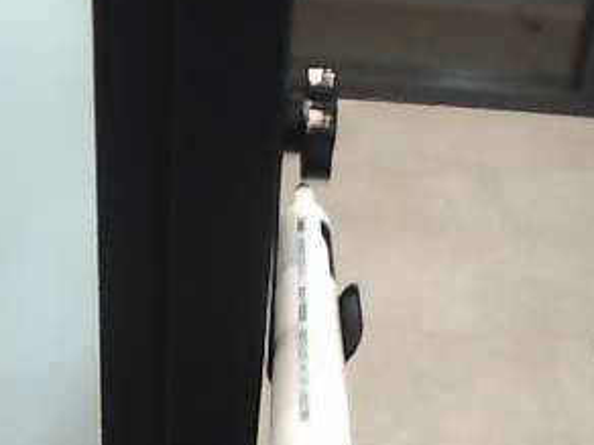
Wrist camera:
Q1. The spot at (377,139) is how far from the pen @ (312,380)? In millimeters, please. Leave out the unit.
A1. 1969

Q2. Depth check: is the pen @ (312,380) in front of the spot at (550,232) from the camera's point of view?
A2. Yep.

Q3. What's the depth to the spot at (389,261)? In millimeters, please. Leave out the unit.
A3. 1708

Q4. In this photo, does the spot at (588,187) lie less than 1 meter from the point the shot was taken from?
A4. Nope.

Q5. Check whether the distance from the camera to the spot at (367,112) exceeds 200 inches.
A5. Nope.

